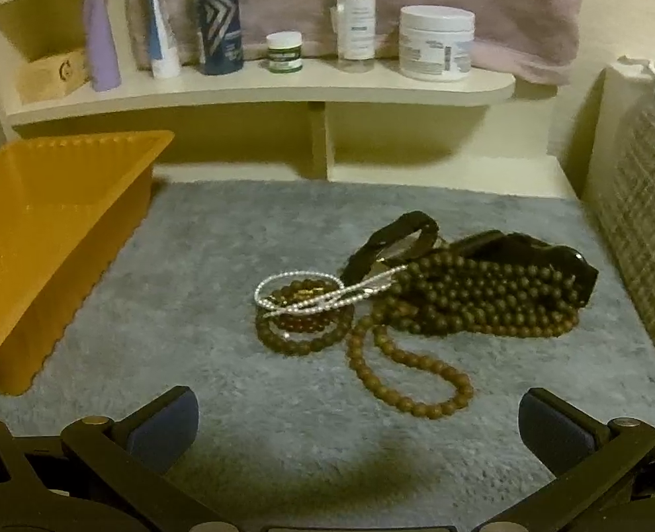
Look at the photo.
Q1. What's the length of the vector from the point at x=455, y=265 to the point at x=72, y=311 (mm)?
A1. Around 261 mm

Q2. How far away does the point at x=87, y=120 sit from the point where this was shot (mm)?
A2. Around 469 mm

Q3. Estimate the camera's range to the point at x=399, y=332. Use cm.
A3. Around 29.9 cm

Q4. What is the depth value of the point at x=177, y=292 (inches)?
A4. Around 13.3 in

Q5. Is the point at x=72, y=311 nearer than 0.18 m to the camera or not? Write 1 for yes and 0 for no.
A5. 0

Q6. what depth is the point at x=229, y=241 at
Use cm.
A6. Around 37.9 cm

